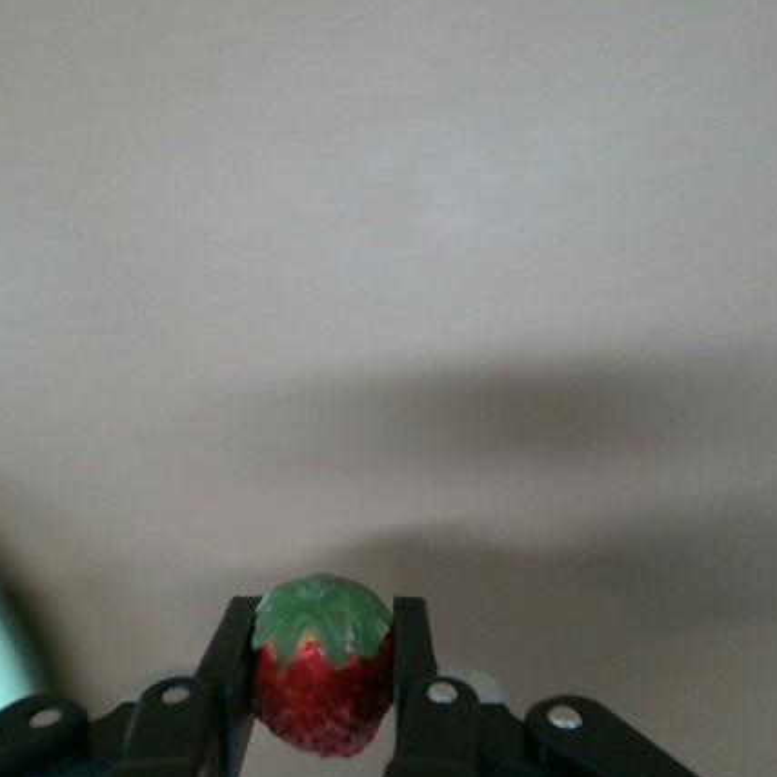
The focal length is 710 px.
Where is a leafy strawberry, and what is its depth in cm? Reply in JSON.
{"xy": [322, 692], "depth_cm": 13.2}
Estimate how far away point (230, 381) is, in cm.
22.2
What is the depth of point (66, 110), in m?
0.223
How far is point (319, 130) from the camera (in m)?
0.208
